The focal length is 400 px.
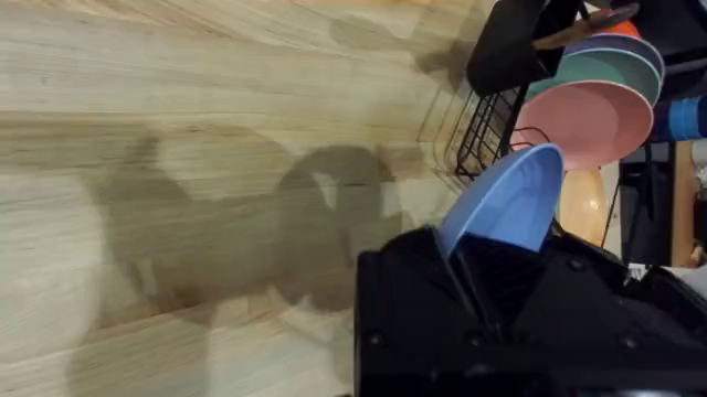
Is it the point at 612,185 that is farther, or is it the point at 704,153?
the point at 704,153

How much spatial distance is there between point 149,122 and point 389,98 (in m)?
0.261

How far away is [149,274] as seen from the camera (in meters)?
0.316

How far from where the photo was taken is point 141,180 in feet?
1.026

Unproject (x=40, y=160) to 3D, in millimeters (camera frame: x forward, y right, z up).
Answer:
(275, -212, 29)

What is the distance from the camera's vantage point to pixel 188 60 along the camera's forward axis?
33.4cm

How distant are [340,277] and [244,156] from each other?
16.2 centimetres

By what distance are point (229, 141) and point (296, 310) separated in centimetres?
17.4

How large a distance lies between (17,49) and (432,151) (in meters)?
0.412

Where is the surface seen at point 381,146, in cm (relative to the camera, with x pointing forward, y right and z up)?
(46.2, 3.6, 6.5)

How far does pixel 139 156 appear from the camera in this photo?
312 mm

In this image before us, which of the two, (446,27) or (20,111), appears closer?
(20,111)

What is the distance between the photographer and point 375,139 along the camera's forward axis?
0.457 m

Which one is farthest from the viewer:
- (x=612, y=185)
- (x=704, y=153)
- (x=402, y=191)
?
(x=704, y=153)

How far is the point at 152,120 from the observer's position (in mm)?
318

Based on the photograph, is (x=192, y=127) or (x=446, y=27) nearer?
(x=192, y=127)

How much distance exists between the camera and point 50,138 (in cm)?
27.8

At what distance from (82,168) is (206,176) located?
0.088 metres

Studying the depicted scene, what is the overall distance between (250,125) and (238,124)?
0.038 feet

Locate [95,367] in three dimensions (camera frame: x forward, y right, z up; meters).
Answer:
(0.293, -0.186, -0.121)

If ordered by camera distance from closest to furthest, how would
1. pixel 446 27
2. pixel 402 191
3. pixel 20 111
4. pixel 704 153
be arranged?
pixel 20 111 < pixel 402 191 < pixel 446 27 < pixel 704 153

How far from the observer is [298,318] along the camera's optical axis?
397 mm

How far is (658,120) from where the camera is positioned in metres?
0.726
